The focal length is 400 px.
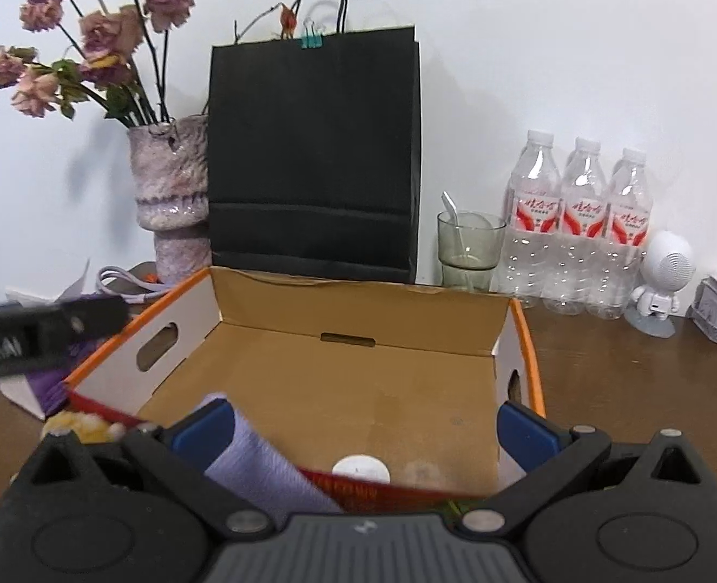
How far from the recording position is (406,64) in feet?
1.157

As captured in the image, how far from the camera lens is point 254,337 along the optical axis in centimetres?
43.4

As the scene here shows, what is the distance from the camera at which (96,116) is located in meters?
0.601

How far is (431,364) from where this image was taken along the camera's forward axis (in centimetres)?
38.9

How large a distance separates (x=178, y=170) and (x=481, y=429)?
0.467m

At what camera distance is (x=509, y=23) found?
1.300 feet

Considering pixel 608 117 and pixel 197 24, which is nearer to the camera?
pixel 608 117

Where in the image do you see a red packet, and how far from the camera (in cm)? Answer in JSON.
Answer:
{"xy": [381, 493], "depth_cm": 18.6}

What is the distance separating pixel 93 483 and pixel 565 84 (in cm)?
55.6

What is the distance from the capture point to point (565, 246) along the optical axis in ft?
1.470

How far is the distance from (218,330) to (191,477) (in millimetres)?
402

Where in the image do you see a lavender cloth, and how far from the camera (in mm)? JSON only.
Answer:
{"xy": [268, 475], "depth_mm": 185}

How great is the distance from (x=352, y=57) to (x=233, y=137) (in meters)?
0.168

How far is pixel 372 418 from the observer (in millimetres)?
327

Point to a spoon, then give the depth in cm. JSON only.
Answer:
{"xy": [450, 207], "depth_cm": 52.2}

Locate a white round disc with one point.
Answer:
(360, 466)

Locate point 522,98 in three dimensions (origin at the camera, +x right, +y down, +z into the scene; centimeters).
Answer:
(20.4, -24.6, 43.6)

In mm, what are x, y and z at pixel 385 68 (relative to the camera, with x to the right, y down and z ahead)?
(26, -227, 364)

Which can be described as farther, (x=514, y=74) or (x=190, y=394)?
(x=514, y=74)

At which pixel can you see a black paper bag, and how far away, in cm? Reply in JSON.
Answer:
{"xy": [314, 156], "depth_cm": 42.9}

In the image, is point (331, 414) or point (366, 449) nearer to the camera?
point (366, 449)

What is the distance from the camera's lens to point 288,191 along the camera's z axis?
452 millimetres
